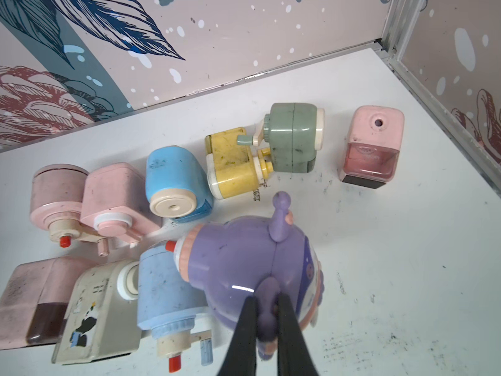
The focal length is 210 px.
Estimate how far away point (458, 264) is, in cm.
22.9
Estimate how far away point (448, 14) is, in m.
0.337
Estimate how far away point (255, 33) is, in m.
0.399
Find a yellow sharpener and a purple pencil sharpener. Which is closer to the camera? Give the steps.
Yellow sharpener: at (238, 170), depth: about 26.5 cm
Purple pencil sharpener: at (244, 257), depth: about 10.0 cm
Compare the depths: 10.0 < 26.5
Answer: purple pencil sharpener
